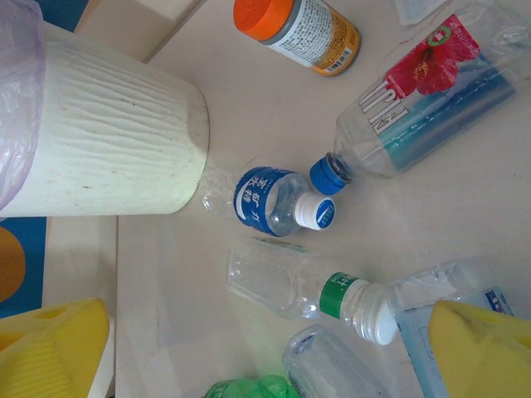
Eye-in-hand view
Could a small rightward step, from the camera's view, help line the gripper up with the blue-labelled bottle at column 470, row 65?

yes

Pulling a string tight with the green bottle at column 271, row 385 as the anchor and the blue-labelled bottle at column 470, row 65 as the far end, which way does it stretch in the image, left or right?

right

